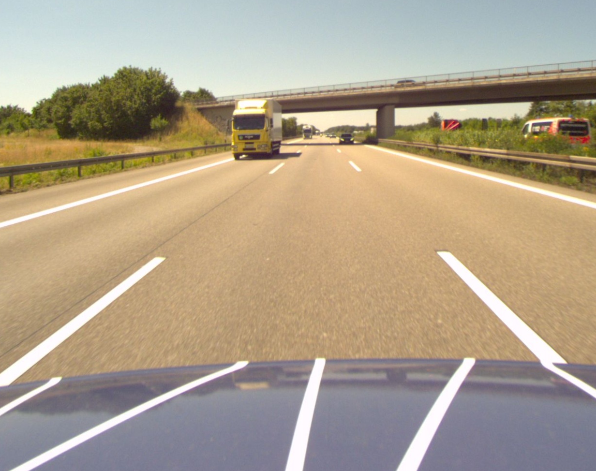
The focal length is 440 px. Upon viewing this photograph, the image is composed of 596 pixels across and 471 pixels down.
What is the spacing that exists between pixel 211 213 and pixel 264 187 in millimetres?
4385

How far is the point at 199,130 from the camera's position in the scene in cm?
6637

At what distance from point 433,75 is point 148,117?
44352 mm

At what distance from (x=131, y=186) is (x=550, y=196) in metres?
12.9

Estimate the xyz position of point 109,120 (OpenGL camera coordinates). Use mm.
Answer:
(-27496, 16691, -63399)

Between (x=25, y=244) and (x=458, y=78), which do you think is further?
(x=458, y=78)

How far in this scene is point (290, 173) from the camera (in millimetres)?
17794

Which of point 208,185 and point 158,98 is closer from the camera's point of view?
point 208,185

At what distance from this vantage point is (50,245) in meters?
7.35

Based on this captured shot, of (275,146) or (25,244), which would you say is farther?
(275,146)

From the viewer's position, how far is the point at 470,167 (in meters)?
17.7

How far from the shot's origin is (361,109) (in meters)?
59.1

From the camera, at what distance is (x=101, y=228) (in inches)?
337

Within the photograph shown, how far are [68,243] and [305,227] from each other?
151 inches

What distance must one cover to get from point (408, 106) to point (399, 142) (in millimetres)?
19107

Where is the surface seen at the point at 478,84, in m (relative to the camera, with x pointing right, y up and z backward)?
(17.10, 14.09, -39.03)

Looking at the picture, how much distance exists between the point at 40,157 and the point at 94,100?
4167cm

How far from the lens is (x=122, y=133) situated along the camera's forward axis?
210 ft

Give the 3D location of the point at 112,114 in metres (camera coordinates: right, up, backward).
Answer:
(-26.28, 17.12, -61.60)

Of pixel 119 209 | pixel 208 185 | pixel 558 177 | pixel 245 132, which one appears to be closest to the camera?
pixel 119 209

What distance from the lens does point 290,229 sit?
776cm

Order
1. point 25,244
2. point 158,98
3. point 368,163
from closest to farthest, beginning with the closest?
point 25,244 < point 368,163 < point 158,98

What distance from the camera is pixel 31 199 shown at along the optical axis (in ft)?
43.3
